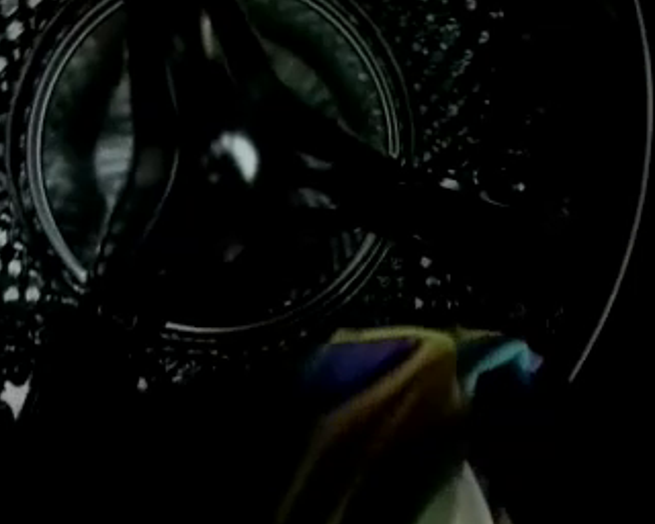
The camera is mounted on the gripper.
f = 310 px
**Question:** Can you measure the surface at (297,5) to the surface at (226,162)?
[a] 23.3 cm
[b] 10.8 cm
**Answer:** a

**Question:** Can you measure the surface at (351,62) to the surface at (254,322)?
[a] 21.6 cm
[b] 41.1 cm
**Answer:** b

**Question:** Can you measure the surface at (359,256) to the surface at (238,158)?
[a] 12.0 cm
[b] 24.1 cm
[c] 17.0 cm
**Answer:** b

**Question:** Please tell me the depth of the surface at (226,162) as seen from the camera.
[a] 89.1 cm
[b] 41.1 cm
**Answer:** b

